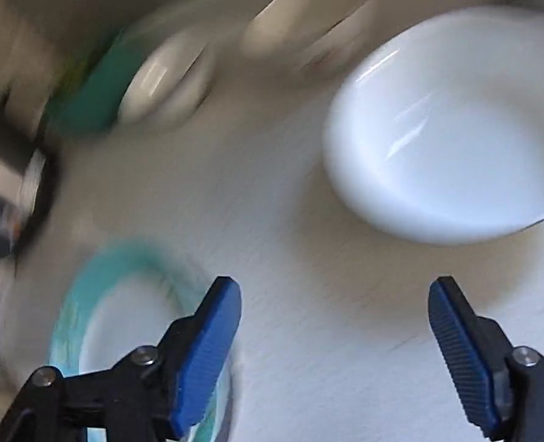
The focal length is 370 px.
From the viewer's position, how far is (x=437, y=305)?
0.100 meters

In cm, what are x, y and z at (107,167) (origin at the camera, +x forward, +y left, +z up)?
(47.7, 23.0, 6.8)

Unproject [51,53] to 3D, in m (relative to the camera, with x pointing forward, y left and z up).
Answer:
(0.679, 0.522, 0.356)

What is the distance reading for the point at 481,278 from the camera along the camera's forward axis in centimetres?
18.1

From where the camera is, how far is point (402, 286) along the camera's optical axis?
20.5 centimetres

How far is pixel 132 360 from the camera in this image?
8.0 centimetres

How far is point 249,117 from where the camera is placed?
35.1 centimetres

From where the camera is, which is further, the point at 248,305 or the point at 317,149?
the point at 317,149

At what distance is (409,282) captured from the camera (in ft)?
0.667

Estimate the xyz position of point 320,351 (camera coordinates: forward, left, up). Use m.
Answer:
(0.215, -0.027, -0.079)

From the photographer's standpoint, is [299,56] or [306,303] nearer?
[306,303]

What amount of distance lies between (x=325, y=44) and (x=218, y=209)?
162 mm

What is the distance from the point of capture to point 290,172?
0.952ft

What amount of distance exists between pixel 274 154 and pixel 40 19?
652mm

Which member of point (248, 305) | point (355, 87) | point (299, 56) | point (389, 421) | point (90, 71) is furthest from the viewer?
point (90, 71)

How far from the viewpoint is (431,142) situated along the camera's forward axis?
0.232 meters

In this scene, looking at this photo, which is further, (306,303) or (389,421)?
(306,303)

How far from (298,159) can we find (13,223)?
0.474 meters

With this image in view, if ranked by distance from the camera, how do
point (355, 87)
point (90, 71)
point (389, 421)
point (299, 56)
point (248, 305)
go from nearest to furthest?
point (389, 421)
point (355, 87)
point (248, 305)
point (299, 56)
point (90, 71)

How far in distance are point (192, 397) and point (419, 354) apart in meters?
0.147

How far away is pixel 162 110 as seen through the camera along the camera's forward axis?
38.3 cm

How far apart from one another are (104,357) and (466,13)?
405 mm

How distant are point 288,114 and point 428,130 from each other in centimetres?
13.2
